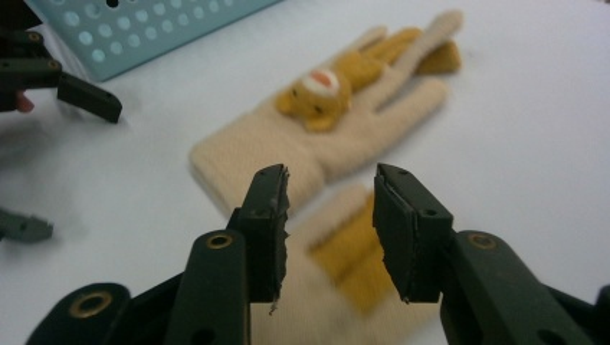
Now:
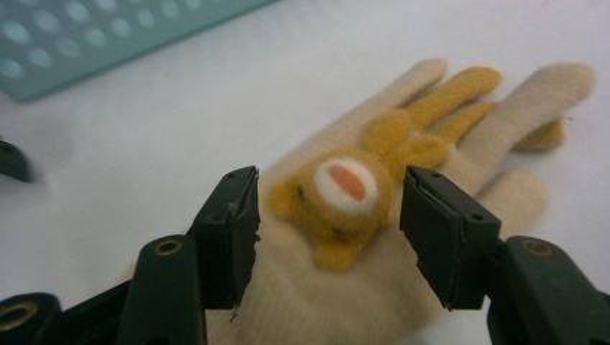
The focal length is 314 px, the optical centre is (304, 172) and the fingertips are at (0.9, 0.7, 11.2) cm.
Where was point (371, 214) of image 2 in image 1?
[336, 97]
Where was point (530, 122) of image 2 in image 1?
[428, 45]
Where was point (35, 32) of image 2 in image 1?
[115, 30]
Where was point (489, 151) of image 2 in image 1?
[406, 63]
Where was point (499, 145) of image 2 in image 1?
[412, 59]
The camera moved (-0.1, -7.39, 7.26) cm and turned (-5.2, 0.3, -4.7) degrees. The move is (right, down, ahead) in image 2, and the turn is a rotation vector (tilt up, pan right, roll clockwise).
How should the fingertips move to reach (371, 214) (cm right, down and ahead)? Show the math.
In image 1: (336, 97)
Lens distortion: small
With the camera's turn undone = (336, 97) rotated by (5.2, -0.3, 4.7) degrees = (343, 69)
Disparity in y = 69 - 214 = -145 px
Pixels from centre = 69 - 172 = -103 px
Depth = (focal length * move down - pixels from centre * move ahead) / disparity = (314 * (-7.39) - (-103) * 7.26) / (-145) = (-2320.46 - (-747.78)) / (-145) = -1572.68 / (-145) = 10.8 cm
Right of the camera = (x - centre x) * depth / focal length = (371 - 304) * 10.8 / 314 = 2.3 cm
Down from the camera = (y - centre y) * depth / focal length = (214 - 172) * 10.8 / 314 = 1.4 cm
Offset = (right, down, depth) - fingertips = (2.3, 1.4, 10.8) - (0.9, 0.7, 11.2) = (1.4, 0.7, -0.4) cm
Would the fingertips close on that exact spot? yes
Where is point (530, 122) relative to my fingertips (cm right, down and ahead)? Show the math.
In image 1: (428, 45)
Lens distortion: small
With the camera's turn undone = (428, 45) rotated by (5.2, -0.3, 4.7) degrees = (443, 22)
Disparity in y = 22 - 122 = -100 px
Pixels from centre = 22 - 172 = -150 px
Depth = (focal length * move down - pixels from centre * move ahead) / disparity = (314 * (-7.39) - (-150) * 7.26) / (-100) = (-2320.46 - (-1089)) / (-100) = -1231.46 / (-100) = 12.3 cm
Right of the camera = (x - centre x) * depth / focal length = (530 - 304) * 12.3 / 314 = 8.9 cm
Down from the camera = (y - centre y) * depth / focal length = (122 - 172) * 12.3 / 314 = -2.0 cm
Offset = (right, down, depth) - fingertips = (8.9, -2.0, 12.3) - (0.9, 0.7, 11.2) = (8.0, -2.7, 1.1) cm
Would the fingertips close on that exact spot? no
